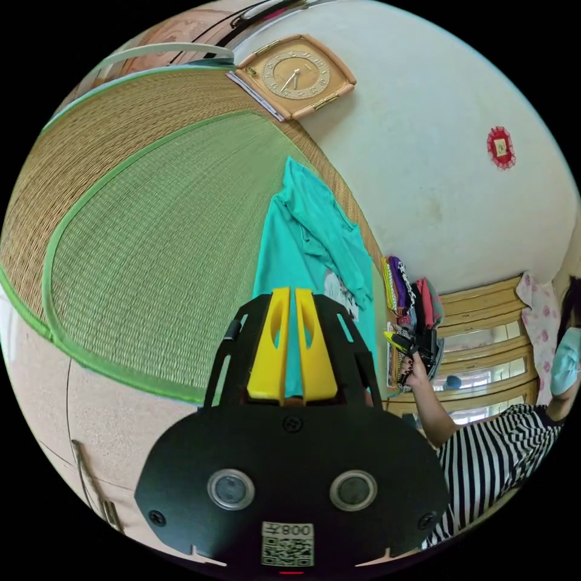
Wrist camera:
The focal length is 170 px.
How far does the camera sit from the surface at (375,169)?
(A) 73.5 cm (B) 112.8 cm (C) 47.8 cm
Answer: (A)
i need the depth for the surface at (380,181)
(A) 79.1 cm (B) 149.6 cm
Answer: (A)
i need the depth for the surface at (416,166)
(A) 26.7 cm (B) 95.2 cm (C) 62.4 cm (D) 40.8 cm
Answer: (C)
